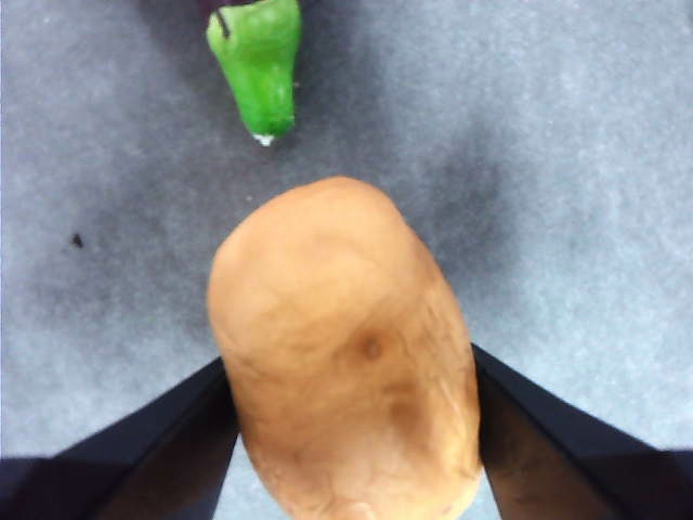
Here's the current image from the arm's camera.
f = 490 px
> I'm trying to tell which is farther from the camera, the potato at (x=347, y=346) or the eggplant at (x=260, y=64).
The eggplant
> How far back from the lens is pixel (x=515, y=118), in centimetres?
15.1 centimetres
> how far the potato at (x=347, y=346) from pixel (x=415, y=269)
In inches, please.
0.8 inches
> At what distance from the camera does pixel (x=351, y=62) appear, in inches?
5.6 inches
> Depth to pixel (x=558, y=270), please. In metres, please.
0.160 metres
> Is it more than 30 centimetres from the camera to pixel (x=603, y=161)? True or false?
False
